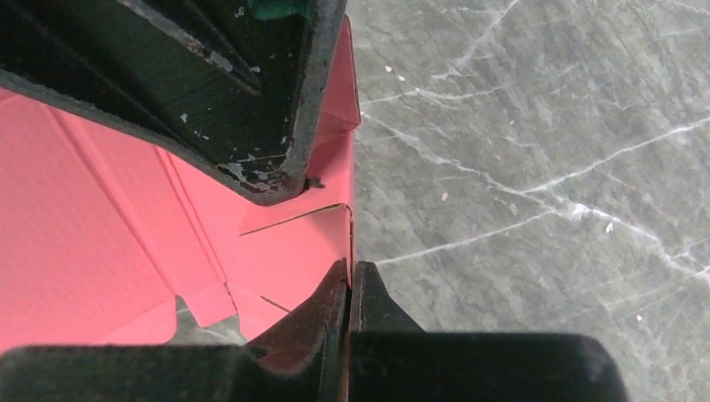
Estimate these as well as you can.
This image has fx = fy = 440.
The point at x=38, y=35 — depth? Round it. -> 0.06 metres
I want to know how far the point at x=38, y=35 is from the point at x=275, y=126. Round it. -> 0.04 metres
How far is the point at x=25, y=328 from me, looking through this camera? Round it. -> 0.18 metres
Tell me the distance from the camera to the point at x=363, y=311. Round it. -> 0.09 metres
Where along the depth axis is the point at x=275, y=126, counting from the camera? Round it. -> 0.08 metres
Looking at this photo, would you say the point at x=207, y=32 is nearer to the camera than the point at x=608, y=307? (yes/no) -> yes
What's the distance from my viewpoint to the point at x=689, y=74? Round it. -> 0.35 metres
